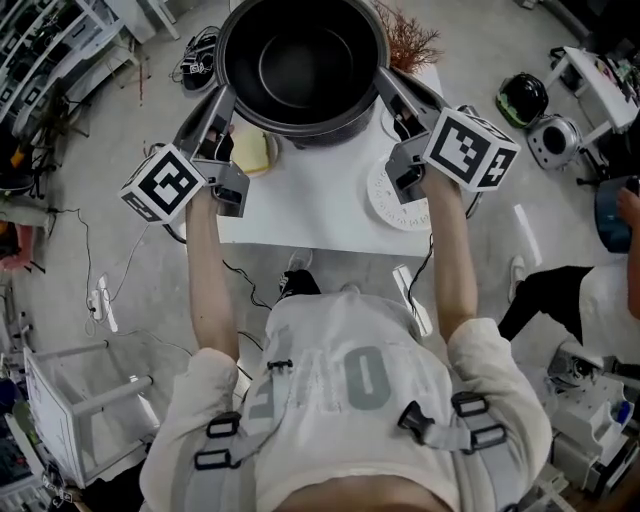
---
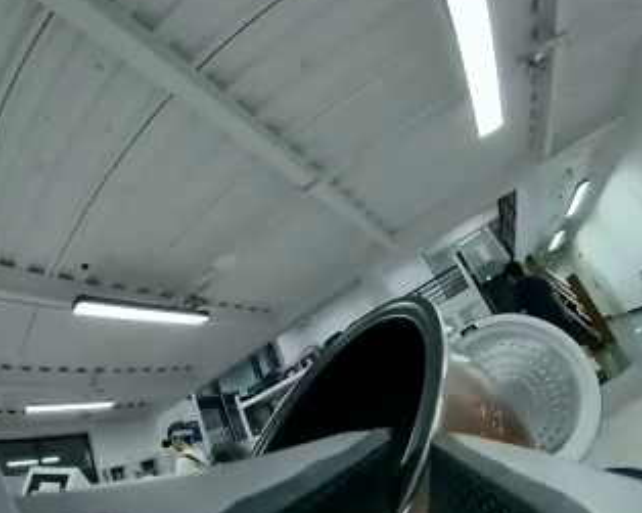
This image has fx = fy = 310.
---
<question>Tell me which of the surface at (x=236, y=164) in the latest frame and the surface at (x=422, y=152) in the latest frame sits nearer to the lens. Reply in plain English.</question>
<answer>Of the surface at (x=422, y=152) in the latest frame and the surface at (x=236, y=164) in the latest frame, the one nearer the lens is the surface at (x=236, y=164) in the latest frame.</answer>
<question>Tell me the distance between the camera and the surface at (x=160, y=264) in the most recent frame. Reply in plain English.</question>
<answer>The estimated depth of the surface at (x=160, y=264) in the most recent frame from the camera is 2.65 meters.</answer>
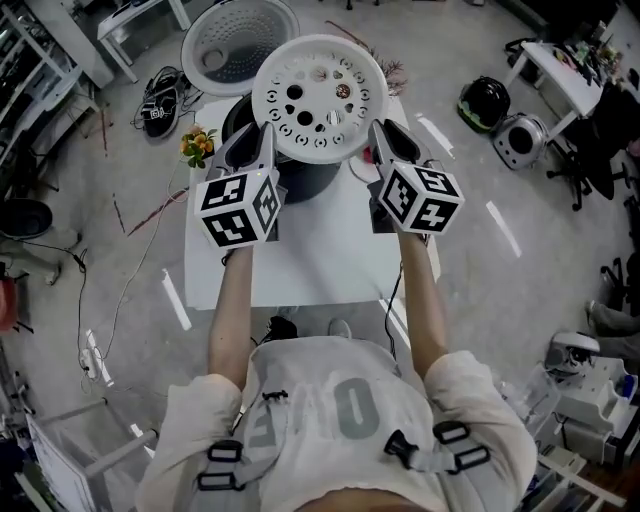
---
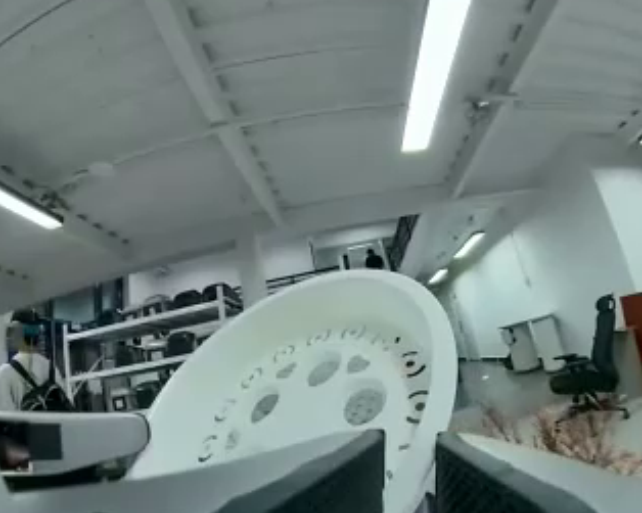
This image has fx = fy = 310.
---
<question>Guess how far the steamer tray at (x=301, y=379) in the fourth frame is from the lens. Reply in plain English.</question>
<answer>The steamer tray at (x=301, y=379) in the fourth frame lies at roughly 0.22 meters from the camera.</answer>
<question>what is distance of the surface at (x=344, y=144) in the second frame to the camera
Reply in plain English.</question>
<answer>The range from the camera to the surface at (x=344, y=144) in the second frame is 2.22 meters.</answer>
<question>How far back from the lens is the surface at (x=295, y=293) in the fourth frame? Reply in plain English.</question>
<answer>From where the picture was taken, the surface at (x=295, y=293) in the fourth frame is about 0.25 meters away.</answer>
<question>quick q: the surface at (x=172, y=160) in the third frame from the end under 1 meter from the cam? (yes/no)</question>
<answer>No.</answer>
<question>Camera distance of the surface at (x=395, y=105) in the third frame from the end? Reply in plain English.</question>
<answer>The estimated depth of the surface at (x=395, y=105) in the third frame from the end from the camera is 2.02 meters.</answer>
